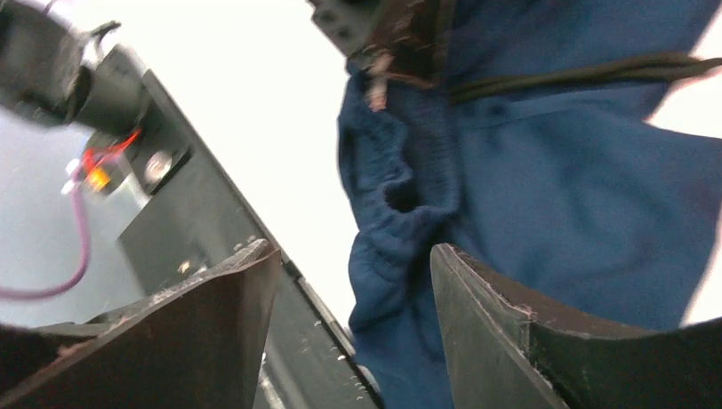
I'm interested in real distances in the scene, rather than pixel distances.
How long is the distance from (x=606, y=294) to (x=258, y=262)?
0.644ft

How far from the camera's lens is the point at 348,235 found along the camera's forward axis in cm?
29.0

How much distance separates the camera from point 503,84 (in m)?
0.254

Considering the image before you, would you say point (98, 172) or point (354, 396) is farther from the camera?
point (98, 172)

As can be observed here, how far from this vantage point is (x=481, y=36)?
0.263 meters

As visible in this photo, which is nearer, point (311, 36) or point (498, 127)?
point (498, 127)

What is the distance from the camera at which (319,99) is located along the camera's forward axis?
324 mm

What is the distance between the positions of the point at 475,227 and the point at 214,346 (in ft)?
0.637

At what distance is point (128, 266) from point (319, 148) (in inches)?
9.17

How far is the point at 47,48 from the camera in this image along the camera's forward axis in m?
0.302

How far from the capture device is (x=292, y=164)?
0.323 m

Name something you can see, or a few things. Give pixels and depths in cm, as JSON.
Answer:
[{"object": "navy fabric", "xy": [519, 170], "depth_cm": 24.3}]

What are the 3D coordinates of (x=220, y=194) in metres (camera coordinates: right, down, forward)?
(-0.127, -0.009, 0.346)

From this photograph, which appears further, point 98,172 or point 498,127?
point 98,172

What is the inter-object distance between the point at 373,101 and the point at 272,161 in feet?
0.380

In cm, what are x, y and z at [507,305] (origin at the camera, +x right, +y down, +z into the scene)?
(3.2, 2.2, 8.4)

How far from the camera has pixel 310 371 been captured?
11.01 inches

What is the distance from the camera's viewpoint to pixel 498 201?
24.6 cm
